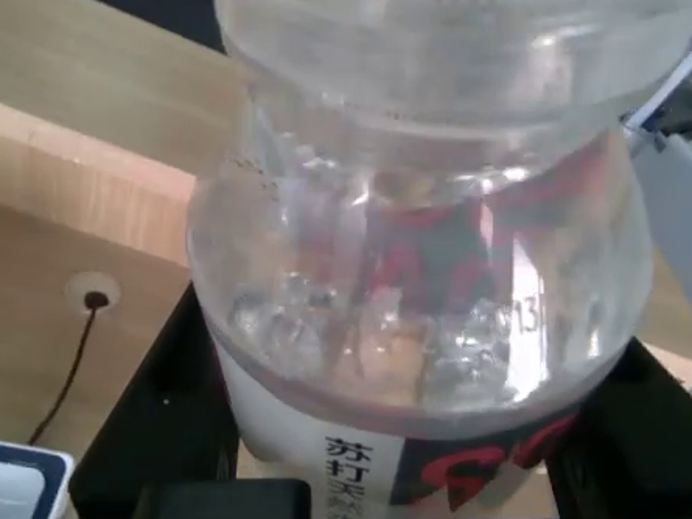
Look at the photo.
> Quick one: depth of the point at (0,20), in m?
0.362 meters
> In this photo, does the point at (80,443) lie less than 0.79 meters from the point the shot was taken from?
yes
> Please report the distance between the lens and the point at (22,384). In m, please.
0.469 meters
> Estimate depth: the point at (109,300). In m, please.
0.569 meters
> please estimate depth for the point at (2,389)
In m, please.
0.459 meters
